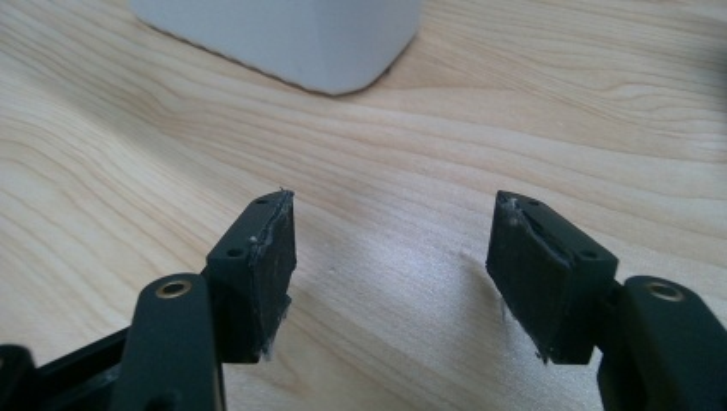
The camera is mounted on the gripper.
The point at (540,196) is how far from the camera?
125 mm.

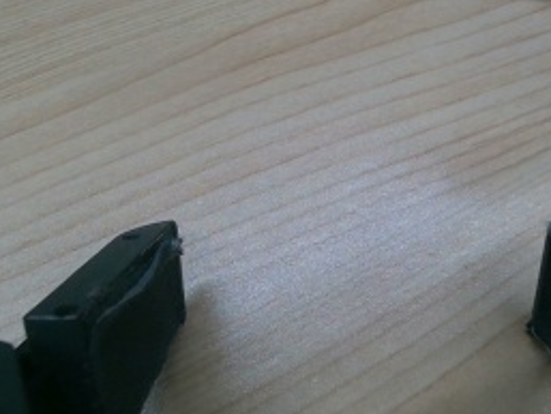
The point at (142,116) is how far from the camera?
132 mm.

